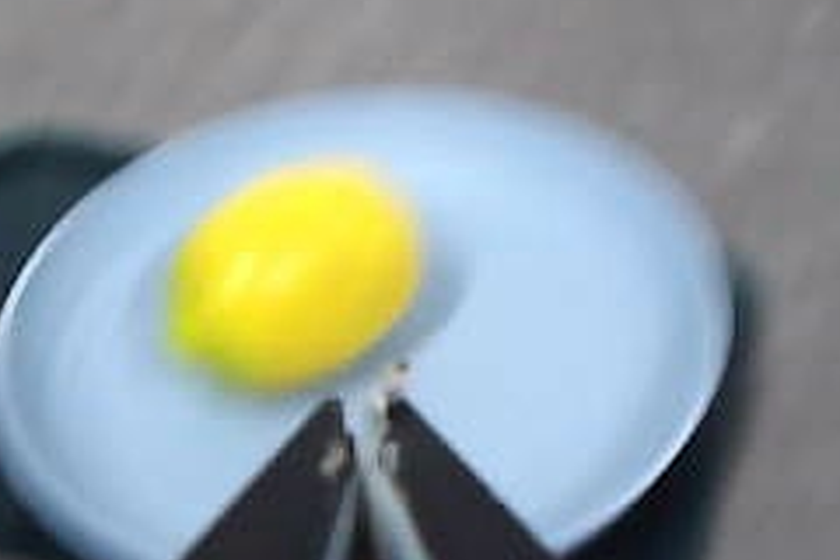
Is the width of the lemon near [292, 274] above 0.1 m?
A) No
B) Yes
A
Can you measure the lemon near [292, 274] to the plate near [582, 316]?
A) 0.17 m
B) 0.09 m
B
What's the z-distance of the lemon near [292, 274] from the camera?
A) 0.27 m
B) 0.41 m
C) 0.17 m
B
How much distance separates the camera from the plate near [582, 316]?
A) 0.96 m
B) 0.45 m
B
